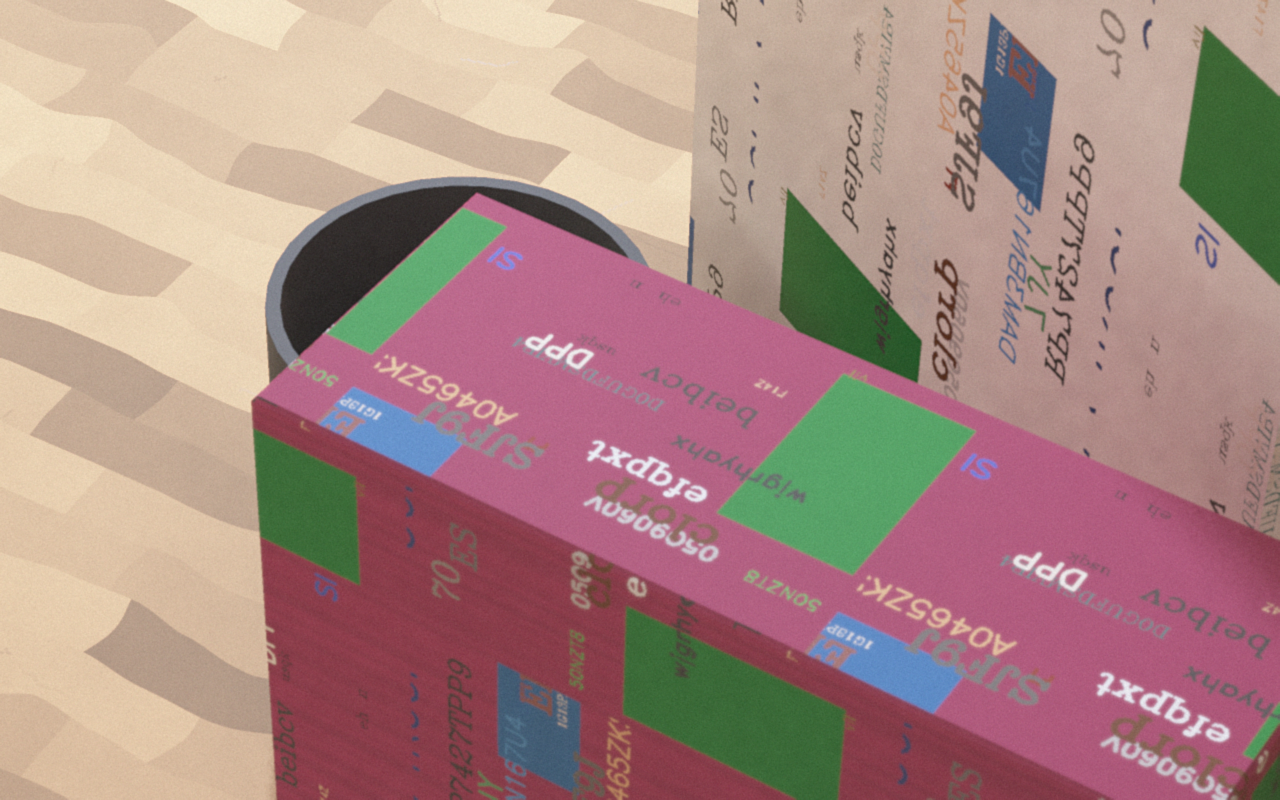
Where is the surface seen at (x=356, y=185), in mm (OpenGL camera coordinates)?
(-68, 51, -884)

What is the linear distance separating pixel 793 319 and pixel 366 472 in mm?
213

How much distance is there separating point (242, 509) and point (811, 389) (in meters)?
0.268

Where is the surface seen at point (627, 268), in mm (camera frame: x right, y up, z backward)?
(-2, 21, -579)

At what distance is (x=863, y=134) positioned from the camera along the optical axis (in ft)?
2.277

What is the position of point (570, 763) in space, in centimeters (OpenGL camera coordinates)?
(-1.1, -5.5, -56.3)

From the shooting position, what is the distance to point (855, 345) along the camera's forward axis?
72.6cm

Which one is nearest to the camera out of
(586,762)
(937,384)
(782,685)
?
(782,685)

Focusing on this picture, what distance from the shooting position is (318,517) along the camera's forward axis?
1.846 ft

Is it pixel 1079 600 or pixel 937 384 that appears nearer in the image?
pixel 1079 600

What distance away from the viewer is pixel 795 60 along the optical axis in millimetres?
711

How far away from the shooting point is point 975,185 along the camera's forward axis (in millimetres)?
660

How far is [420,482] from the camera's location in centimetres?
54.3

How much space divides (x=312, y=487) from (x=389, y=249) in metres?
0.212

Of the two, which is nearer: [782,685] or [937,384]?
[782,685]

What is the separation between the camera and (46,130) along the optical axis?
2.942 ft

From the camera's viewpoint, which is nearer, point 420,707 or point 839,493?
point 839,493

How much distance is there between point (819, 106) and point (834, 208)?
0.021 meters

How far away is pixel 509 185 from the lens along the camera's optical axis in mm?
760

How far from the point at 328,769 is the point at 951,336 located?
6.14 inches

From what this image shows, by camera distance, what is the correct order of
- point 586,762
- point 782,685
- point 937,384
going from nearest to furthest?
point 782,685 < point 586,762 < point 937,384

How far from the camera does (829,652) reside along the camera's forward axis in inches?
20.40

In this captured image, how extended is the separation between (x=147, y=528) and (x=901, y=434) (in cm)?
28.5
